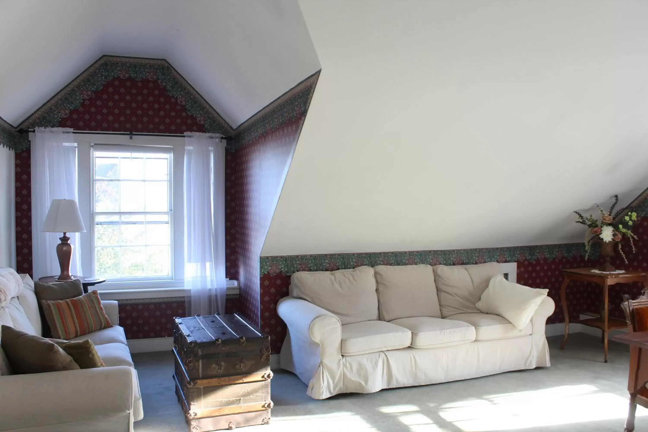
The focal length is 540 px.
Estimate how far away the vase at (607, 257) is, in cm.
567.6
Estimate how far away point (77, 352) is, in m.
2.84
